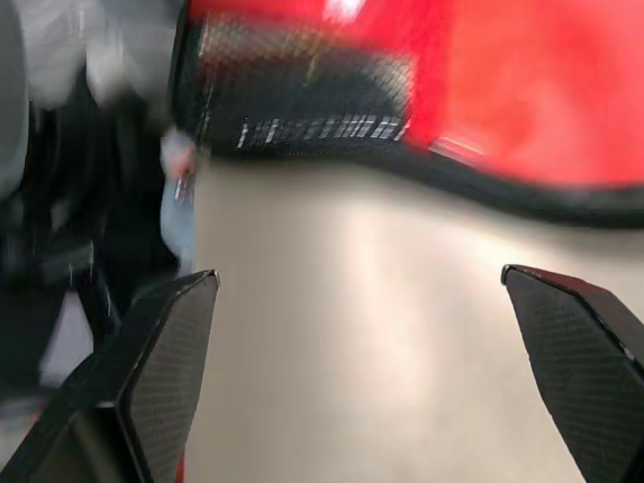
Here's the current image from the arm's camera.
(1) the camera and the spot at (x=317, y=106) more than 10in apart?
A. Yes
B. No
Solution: B.
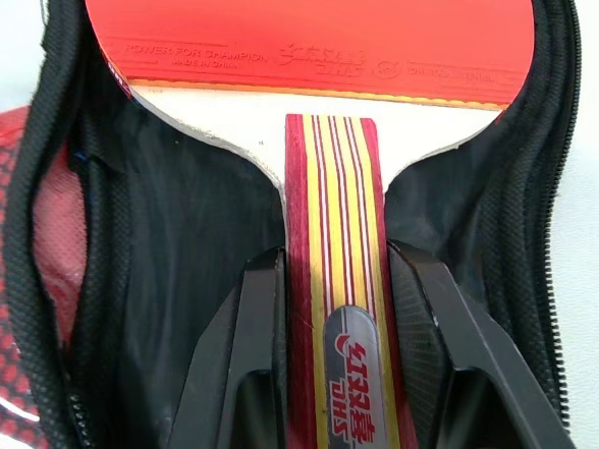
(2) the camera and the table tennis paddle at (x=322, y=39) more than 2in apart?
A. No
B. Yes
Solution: B.
